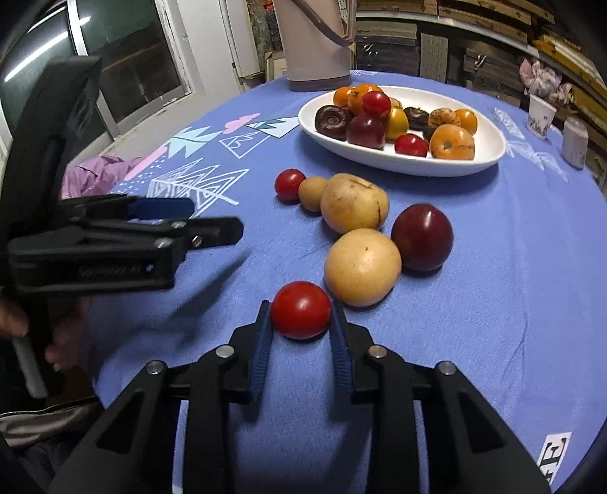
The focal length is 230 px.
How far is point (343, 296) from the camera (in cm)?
11.8
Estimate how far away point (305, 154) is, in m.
0.246
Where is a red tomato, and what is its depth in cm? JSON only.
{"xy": [301, 310], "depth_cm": 10.6}
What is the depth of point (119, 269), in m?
0.072
